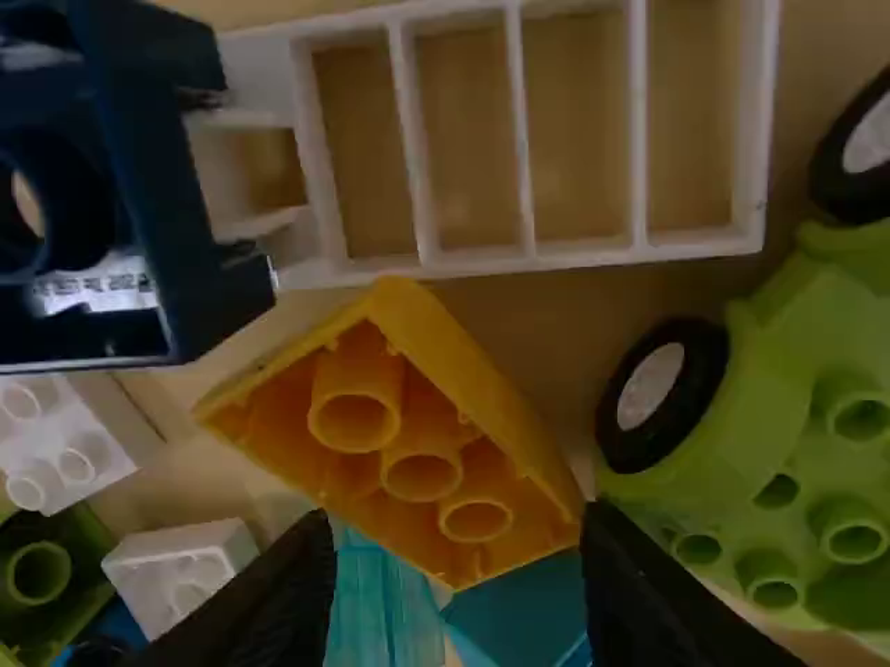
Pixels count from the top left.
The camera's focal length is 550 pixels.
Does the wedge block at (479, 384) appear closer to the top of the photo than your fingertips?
yes
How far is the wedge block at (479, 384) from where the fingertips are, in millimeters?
approx 30 millimeters
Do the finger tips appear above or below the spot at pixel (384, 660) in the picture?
above
